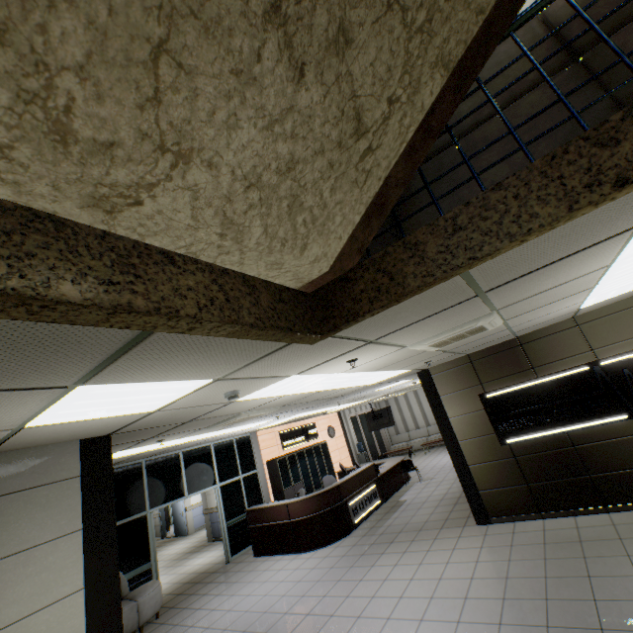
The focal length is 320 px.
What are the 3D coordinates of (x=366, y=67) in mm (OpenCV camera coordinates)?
(198, -986, 1255)

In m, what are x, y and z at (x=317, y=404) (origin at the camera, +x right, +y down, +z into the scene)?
(0.04, 2.22, 8.03)

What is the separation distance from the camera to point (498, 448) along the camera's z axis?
650cm

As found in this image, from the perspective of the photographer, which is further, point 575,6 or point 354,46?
point 575,6

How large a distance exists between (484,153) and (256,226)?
58.8 inches

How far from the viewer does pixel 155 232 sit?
1.18 m

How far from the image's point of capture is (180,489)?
8.82m

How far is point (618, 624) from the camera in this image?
10.7ft

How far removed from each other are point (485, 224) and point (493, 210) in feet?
0.23

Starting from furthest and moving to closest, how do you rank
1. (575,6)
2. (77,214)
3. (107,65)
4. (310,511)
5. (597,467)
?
(310,511), (597,467), (575,6), (77,214), (107,65)

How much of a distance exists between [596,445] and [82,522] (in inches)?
306

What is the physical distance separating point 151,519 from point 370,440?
12.8m

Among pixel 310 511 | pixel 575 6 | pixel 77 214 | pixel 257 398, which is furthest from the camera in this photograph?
pixel 310 511

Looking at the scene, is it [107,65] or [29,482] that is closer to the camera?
[107,65]

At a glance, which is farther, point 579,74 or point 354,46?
point 579,74

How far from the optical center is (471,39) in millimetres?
1536

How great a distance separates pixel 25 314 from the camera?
904mm

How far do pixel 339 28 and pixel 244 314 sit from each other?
1143 mm

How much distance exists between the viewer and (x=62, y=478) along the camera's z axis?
3.14m

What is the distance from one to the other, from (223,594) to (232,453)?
403 cm

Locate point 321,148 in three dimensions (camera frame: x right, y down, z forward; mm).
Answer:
(23, -710, 1340)

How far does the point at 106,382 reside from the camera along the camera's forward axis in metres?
1.91

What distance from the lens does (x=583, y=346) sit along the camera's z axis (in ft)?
19.5
